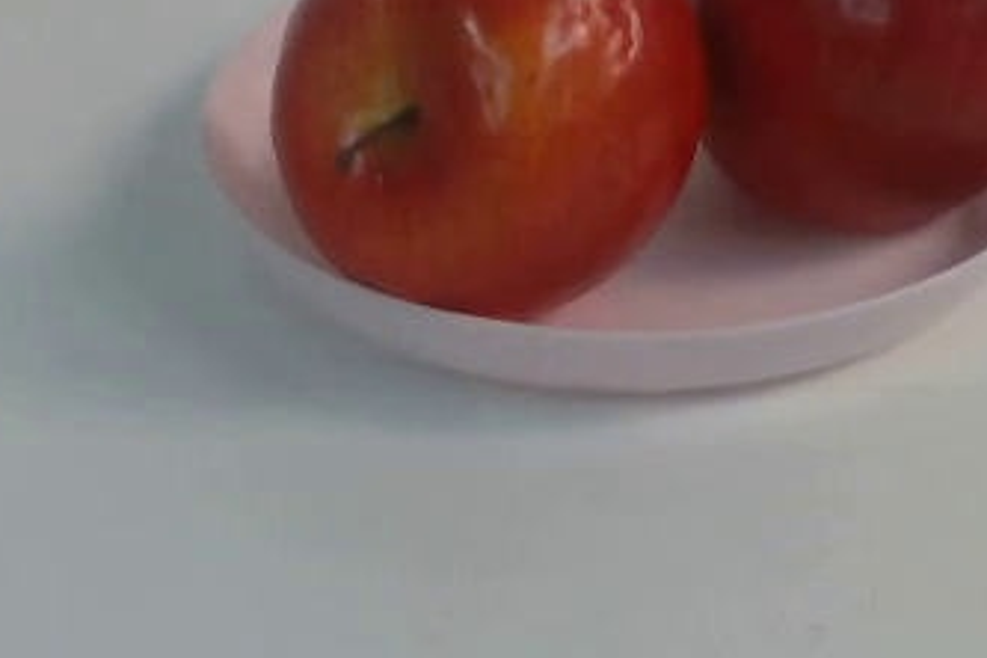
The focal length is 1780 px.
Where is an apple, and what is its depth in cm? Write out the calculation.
Pixel: (493, 93)
Opposite edges: (289, 28), (691, 162)
Apparent size = √((691 − 289)² + (162 − 28)²) = 424 px
Actual size ≈ 7.7 cm
Distance from the camera = focal length × actual size ÷ apparent size = 1780 × 7.7 ÷ 424 = 32.3 cm
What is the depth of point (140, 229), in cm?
40.6
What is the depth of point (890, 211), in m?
0.347
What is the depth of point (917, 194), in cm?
34.2
